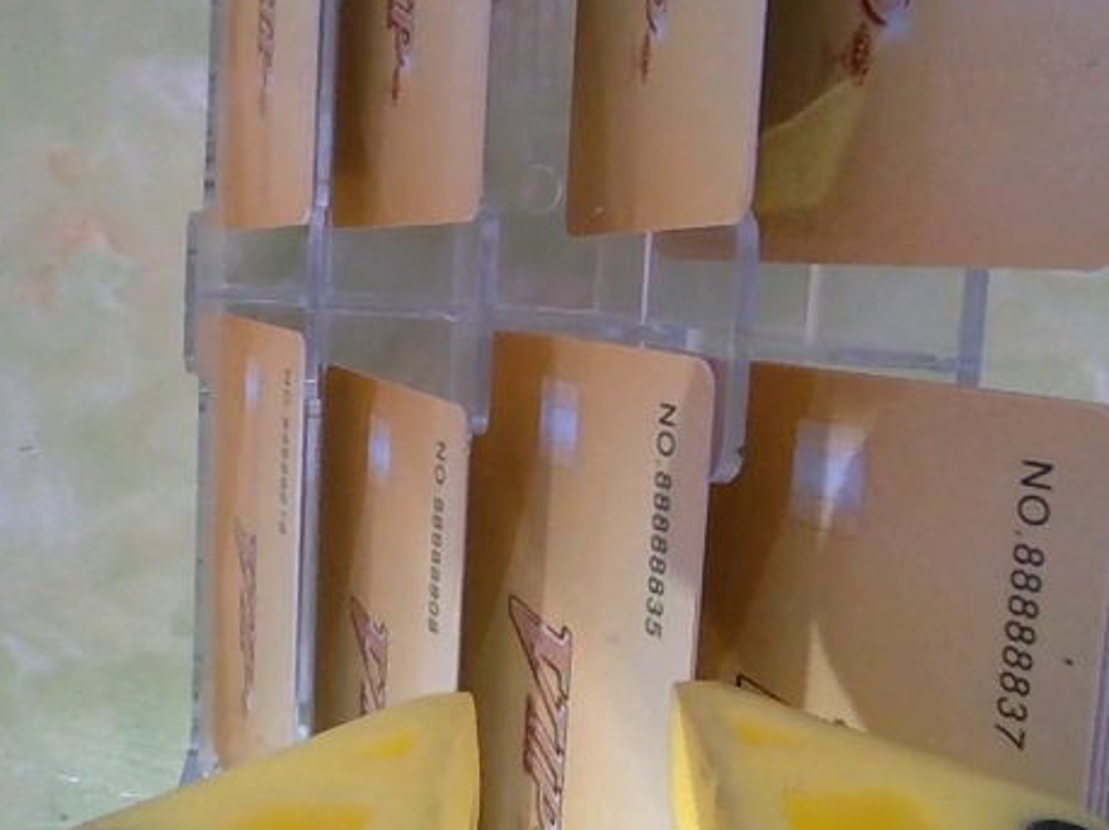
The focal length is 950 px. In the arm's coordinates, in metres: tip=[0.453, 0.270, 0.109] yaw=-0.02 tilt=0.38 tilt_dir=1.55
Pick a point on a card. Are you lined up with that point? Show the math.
Card: at (587, 506)
Where the gripper would land: (570, 669)
Offset right in the picture ~ 0.003 m
Offset up in the picture ~ 0.019 m
Picture right, in the arm's axes = (cos(yaw), sin(yaw)) = (cos(-0.02), sin(-0.02)) = (1.000, -0.020)
Picture up, in the arm's axes = (-sin(yaw), cos(yaw)) = (0.020, 1.000)
Move = offset right * picture right + offset up * picture up = 0.003 * (1.000, -0.020) + 0.019 * (0.020, 1.000) = (0.003, 0.019) m
Target = tip + move = (0.453, 0.270) + (0.003, 0.019) = (0.456, 0.289) m
Length of the move = sqrt(0.003**2 + 0.019**2) = 0.019 m
Lined up (within 0.02 m)? 0.019 < 0.02, so yes
